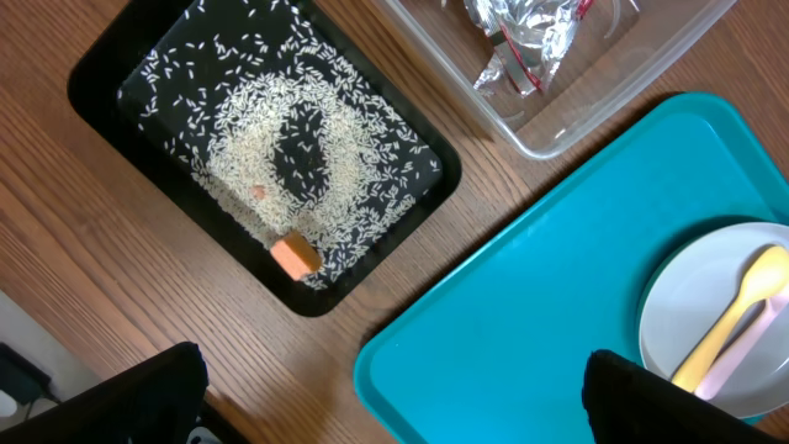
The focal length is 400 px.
Per the end effector's camera, does it need to go up or down to point at the black tray at (143, 22)? Reply in plain English.
For the fingers to point right at the black tray at (143, 22), the wrist-cam view says move up.
How much reach is still needed along the approach axis to get level with the black tray at (143, 22)? Reply in plain English.
In the gripper's forward direction, the gap from the tips to the black tray at (143, 22) measures 27.3 cm.
how much do we shift the wrist sideways to center the fingers on the black tray at (143, 22)
Reply in plain English.
I need to move sideways to line up with the black tray at (143, 22), and the move is 19.6 cm to the left.
